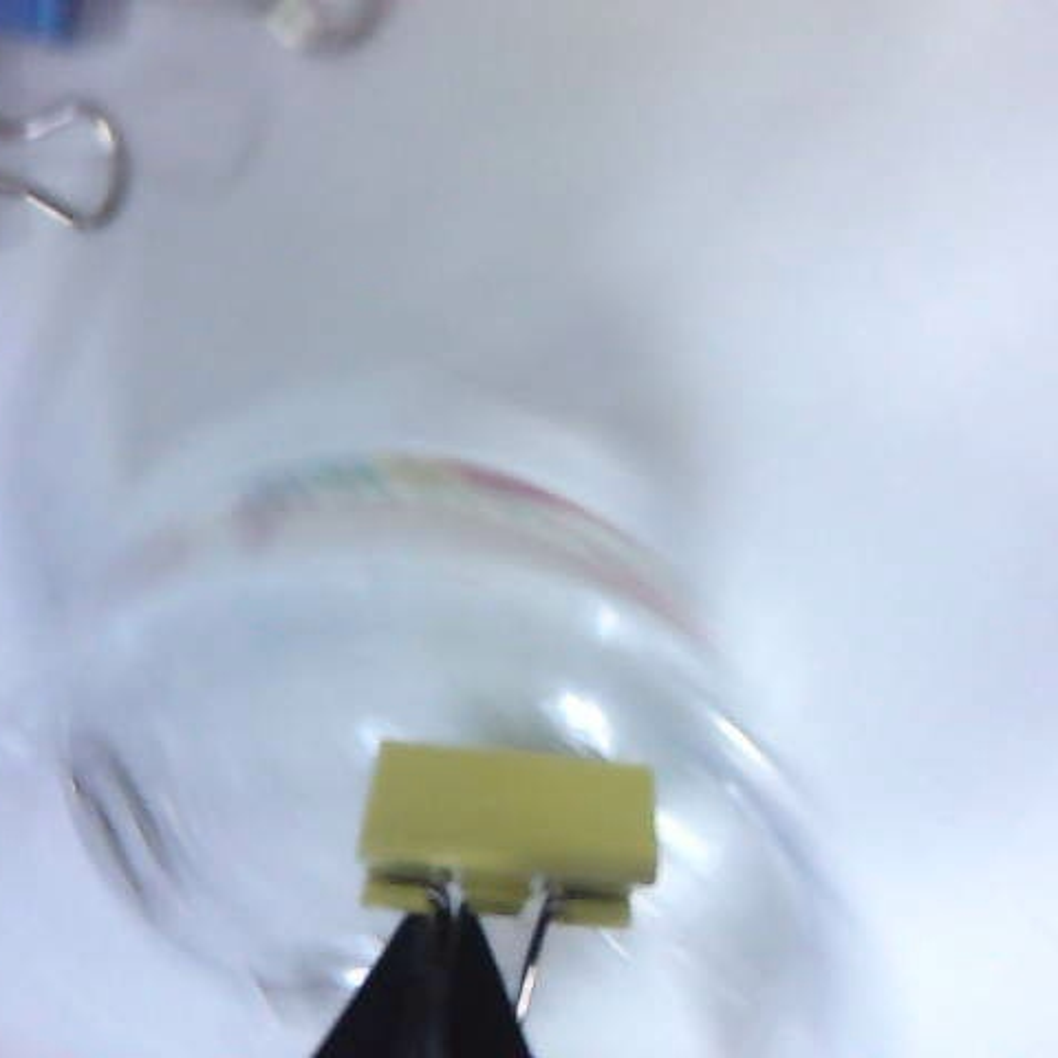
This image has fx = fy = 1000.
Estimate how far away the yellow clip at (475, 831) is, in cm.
9.5
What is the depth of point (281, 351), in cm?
13.1
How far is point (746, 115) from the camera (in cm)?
12.5
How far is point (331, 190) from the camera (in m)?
0.12
